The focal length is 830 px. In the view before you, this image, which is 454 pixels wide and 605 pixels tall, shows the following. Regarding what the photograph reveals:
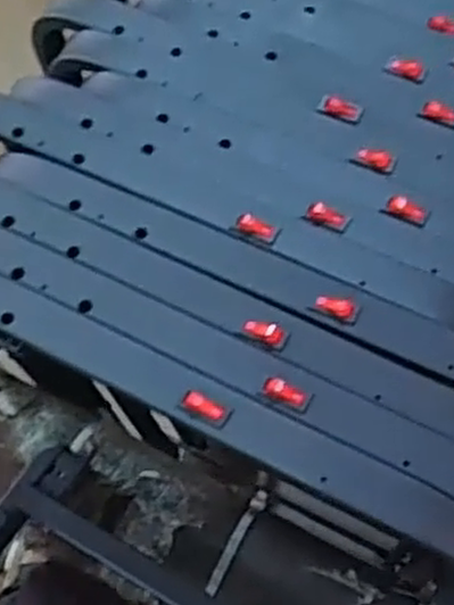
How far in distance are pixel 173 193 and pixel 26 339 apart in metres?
0.141

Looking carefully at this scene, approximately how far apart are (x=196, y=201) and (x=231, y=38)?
170 mm

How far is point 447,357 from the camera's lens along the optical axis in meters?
0.485

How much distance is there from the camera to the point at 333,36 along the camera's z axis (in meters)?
0.658

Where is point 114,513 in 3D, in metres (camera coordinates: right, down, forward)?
(-0.087, 0.162, 0.621)

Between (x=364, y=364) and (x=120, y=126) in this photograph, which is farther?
(x=120, y=126)

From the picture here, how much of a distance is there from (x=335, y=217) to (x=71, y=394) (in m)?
0.283

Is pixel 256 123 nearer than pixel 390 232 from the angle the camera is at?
No

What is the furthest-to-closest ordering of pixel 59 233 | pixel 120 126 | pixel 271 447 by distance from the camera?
pixel 120 126
pixel 59 233
pixel 271 447

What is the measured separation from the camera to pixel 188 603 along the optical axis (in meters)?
0.580

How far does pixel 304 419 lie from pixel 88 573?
25.4 cm

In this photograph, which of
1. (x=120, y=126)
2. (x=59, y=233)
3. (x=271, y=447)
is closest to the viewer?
(x=271, y=447)

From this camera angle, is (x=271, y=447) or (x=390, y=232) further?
(x=390, y=232)

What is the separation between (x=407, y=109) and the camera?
2.003ft

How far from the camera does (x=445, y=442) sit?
1.486ft

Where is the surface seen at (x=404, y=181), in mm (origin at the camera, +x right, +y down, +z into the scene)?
(119, -80, 568)

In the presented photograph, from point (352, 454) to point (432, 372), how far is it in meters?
0.076

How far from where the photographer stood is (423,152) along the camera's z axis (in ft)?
1.914

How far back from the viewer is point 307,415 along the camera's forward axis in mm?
459

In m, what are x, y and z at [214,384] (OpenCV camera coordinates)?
(-0.007, 0.047, 0.468)

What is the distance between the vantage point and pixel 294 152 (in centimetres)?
58.1

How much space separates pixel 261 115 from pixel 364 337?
197mm

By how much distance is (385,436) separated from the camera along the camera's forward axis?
45.4 cm
